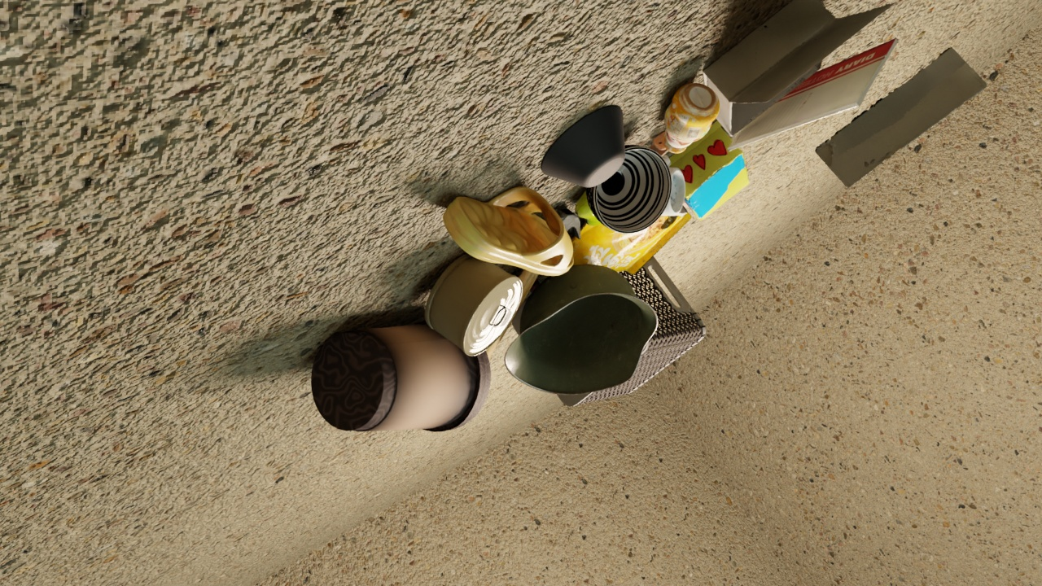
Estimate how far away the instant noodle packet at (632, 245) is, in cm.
128.1
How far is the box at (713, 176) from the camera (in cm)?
129.6
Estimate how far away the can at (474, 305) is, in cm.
104.3
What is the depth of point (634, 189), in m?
1.004
